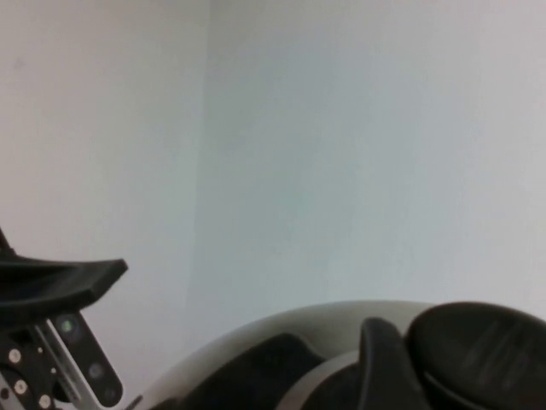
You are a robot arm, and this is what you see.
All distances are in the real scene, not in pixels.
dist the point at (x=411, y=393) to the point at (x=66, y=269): 5.0 in
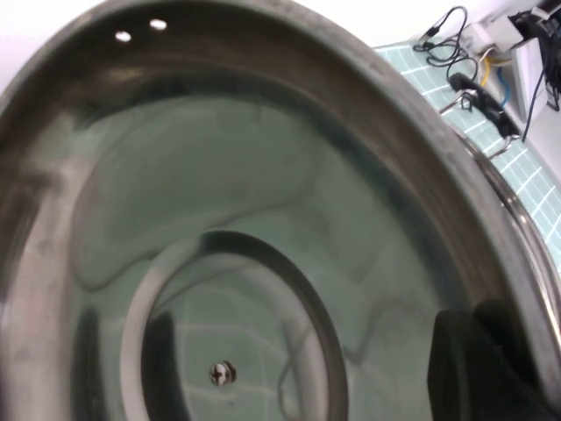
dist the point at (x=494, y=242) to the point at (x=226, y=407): 5.5 in
